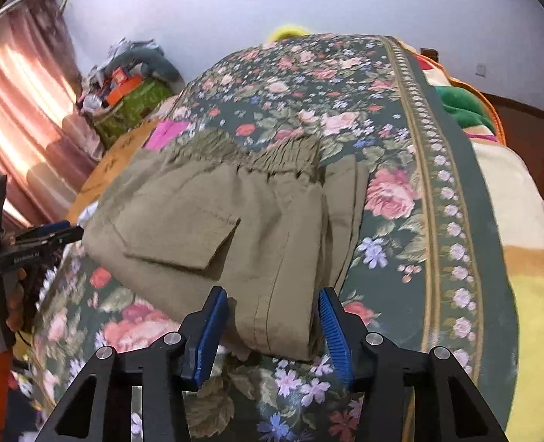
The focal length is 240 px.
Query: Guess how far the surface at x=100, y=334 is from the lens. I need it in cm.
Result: Close to 11.7 centimetres.
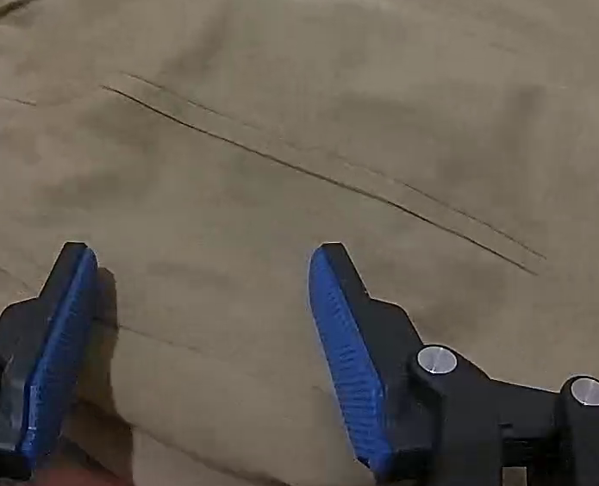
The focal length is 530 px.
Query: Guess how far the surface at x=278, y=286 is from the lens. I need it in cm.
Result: Close to 12.5 centimetres.
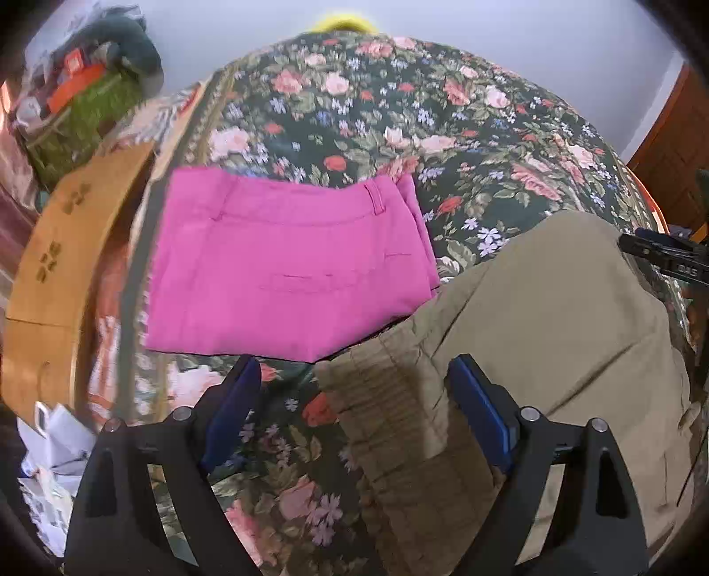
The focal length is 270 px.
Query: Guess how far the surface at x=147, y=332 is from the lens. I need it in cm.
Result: Close to 17.2 centimetres.
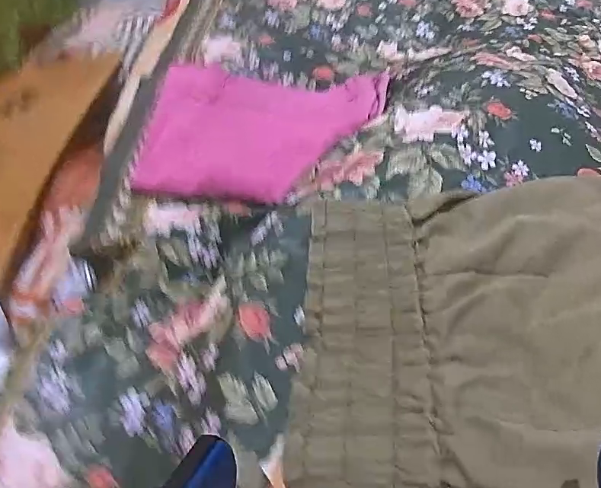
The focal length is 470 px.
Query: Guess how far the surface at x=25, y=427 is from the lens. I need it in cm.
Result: Close to 25.8 centimetres.
